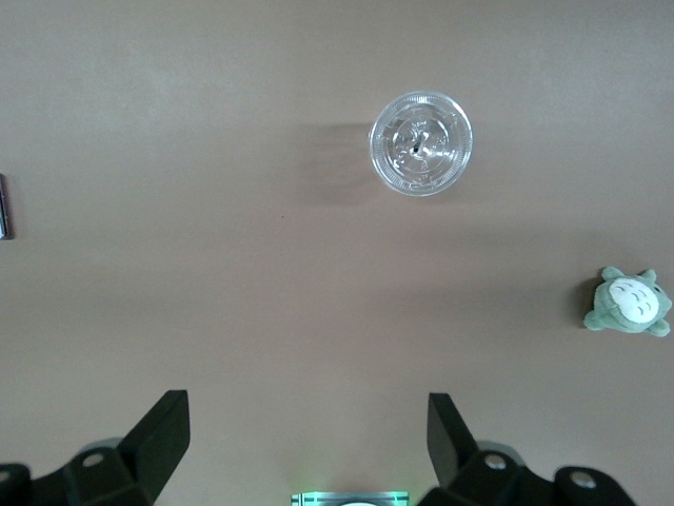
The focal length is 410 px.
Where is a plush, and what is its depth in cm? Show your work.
Pixel: (630, 305)
Endpoints: (626, 331), (632, 275)
Size in pixels = √((632 - 626)² + (331 - 275)²) = 56 px
Real size ≈ 7.5 cm
Depth = focal length · real size / size in pixels = 410 · 7.5 / 56 = 54.9 cm
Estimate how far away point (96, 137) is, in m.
0.51
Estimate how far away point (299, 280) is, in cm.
57.2
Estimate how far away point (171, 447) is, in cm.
13.5
